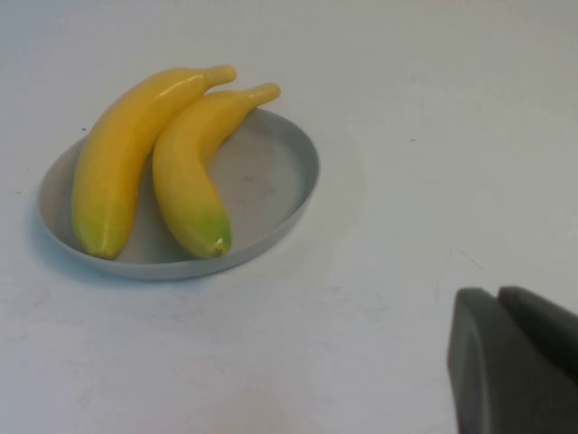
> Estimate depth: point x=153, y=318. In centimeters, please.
30.5 centimeters
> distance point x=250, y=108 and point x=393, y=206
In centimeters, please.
14.3 centimeters
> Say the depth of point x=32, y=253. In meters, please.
0.345 meters
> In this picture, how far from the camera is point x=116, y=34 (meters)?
0.605 meters
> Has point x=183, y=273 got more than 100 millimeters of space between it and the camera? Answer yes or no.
yes
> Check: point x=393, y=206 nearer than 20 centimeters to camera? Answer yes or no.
no
